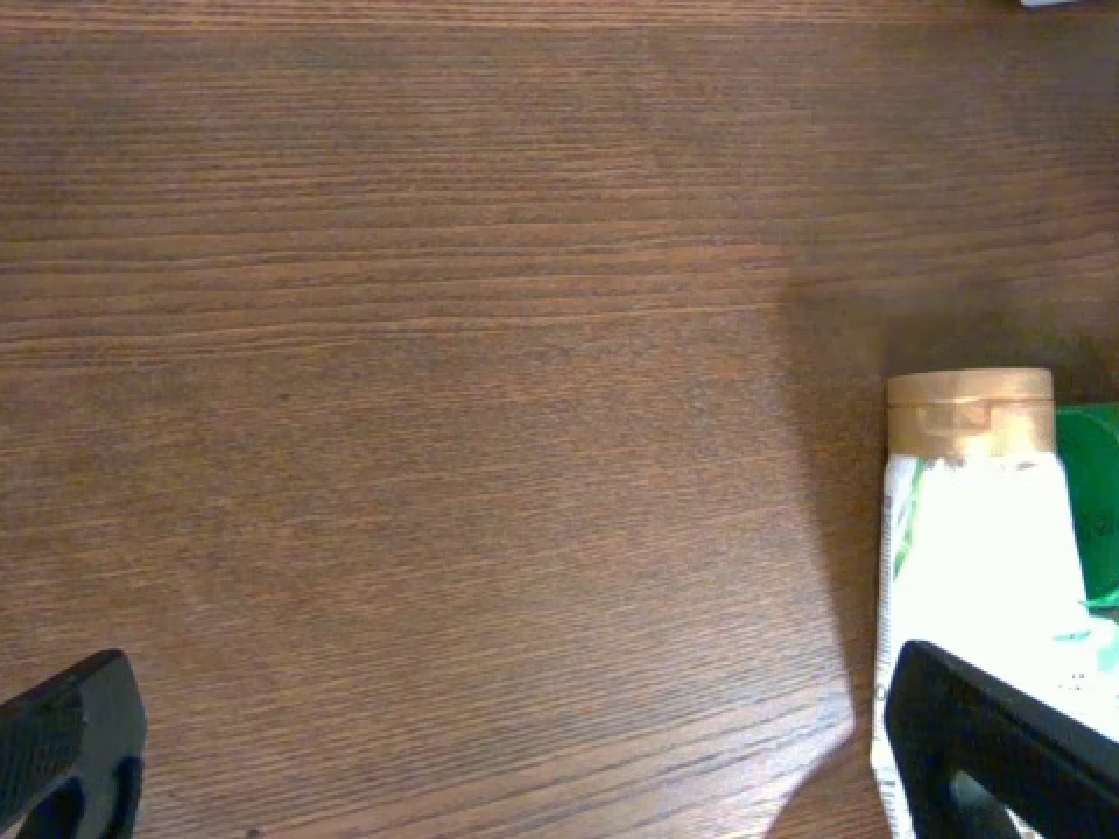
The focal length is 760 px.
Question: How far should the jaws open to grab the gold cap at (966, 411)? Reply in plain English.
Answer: I'd say 2.6 cm.

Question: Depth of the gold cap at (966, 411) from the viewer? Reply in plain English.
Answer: Close to 23.7 cm.

